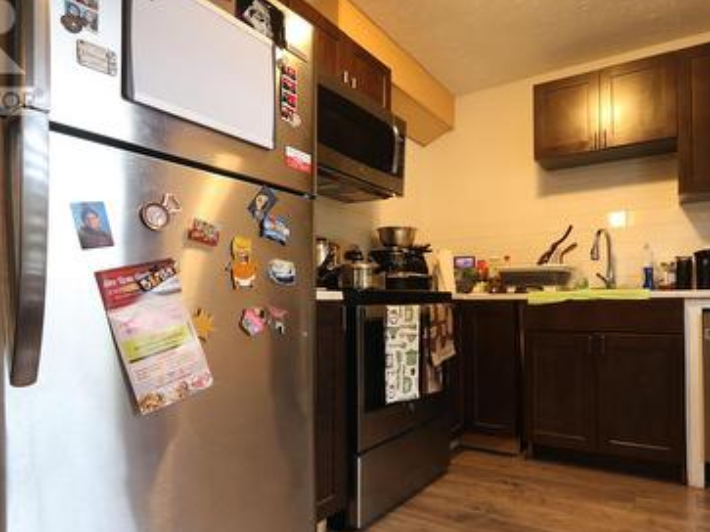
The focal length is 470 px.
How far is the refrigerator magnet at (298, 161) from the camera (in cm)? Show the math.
Edge pixels: (284, 154), (312, 165)
True size ≈ 8.1 cm
Size in the image = √((312 − 284)² + (165 − 154)²) = 30 px
Depth = focal length × true size / size in the image = 470 × 8.1 / 30 = 126.9 cm
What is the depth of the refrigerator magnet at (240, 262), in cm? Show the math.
Edge pixels: (239, 235), (243, 288)
True size ≈ 12.3 cm
Size in the image = √((243 − 239)² + (288 − 235)²) = 53 px
Depth = focal length × true size / size in the image = 470 × 12.3 / 53 = 109.1 cm
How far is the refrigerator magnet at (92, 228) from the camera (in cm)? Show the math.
Edge pixels: (87, 201), (97, 248)
True size ≈ 8.6 cm
Size in the image = √((97 − 87)² + (248 − 201)²) = 48 px
Depth = focal length × true size / size in the image = 470 × 8.6 / 48 = 84.2 cm
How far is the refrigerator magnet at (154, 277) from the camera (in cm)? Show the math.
Edge pixels: (135, 278), (178, 277)
True size ≈ 8.5 cm
Size in the image = √((178 − 135)² + (278 − 277)²) = 43 px
Depth = focal length × true size / size in the image = 470 × 8.5 / 43 = 92.9 cm
